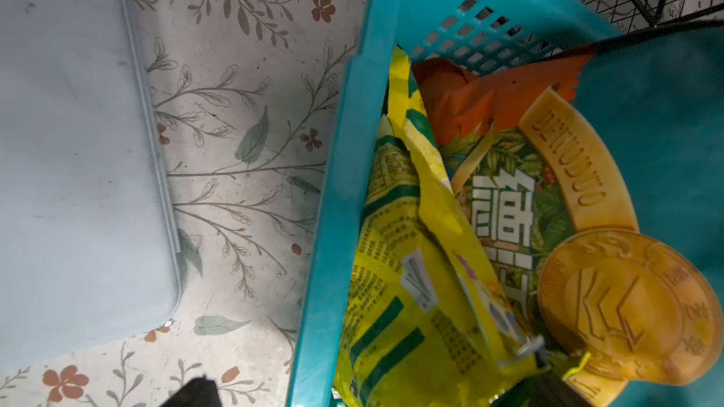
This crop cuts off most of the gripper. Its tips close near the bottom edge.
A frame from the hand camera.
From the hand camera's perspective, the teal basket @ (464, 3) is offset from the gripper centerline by 9.7 cm up.
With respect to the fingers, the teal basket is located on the right.
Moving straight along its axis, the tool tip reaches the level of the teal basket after 12.1 cm.
